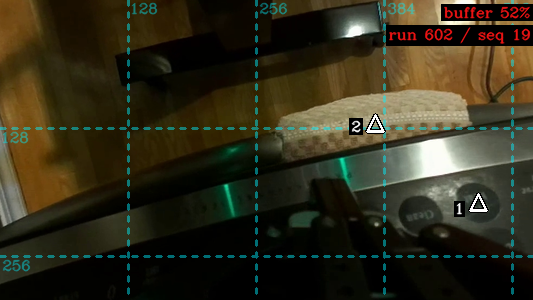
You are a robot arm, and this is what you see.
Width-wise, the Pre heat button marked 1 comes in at two centimetres.
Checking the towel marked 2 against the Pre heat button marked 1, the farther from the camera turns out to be the towel.
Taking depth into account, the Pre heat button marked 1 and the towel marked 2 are sixteen centimetres apart.
